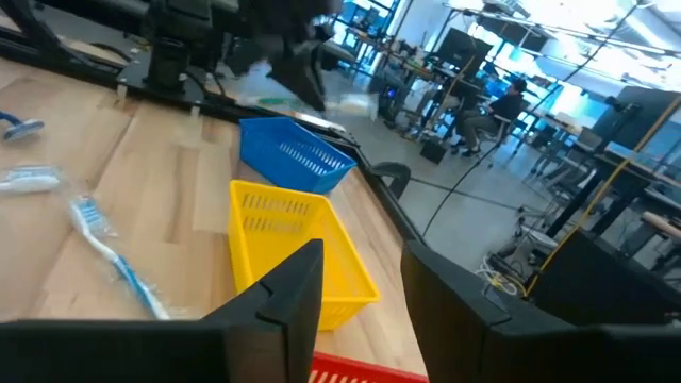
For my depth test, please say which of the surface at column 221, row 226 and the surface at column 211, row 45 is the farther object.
the surface at column 211, row 45
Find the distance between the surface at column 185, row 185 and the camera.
40.3 centimetres
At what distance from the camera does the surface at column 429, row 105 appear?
446.2 centimetres
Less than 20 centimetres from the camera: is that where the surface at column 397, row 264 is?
no
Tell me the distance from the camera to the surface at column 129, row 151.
41.3 centimetres
